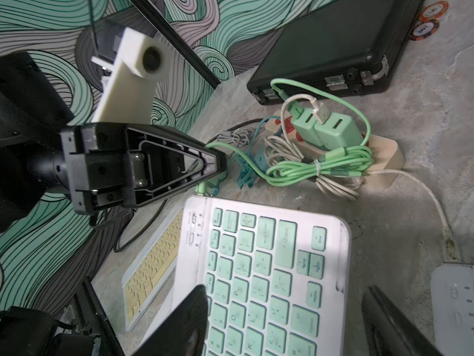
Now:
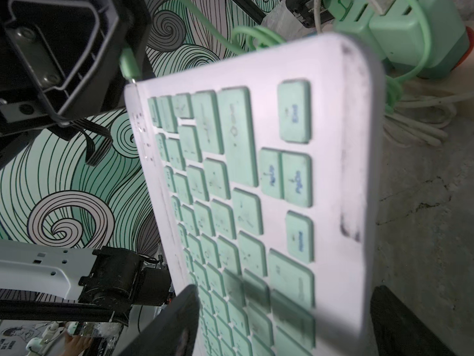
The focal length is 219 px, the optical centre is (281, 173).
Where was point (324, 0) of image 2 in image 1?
[287, 108]
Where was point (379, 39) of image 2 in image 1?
[319, 135]
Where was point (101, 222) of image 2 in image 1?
out of view
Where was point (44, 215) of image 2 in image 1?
out of view
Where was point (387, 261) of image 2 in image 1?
hidden
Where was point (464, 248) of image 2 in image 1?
[370, 263]
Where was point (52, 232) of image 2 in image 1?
out of view
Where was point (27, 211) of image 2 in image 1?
out of view
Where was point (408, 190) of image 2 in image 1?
hidden
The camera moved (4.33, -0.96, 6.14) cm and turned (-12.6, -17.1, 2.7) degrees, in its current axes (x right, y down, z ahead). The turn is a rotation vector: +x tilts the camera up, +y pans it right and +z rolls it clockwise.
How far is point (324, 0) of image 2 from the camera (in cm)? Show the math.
Match in image 1: (287, 108)
Lens distortion: small, but non-square pixels can throw off triangulation
Depth ≈ 15.8 cm
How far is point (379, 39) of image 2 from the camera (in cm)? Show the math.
Match in image 1: (319, 135)
Lens distortion: small, but non-square pixels can throw off triangulation
Depth ≈ 14.9 cm
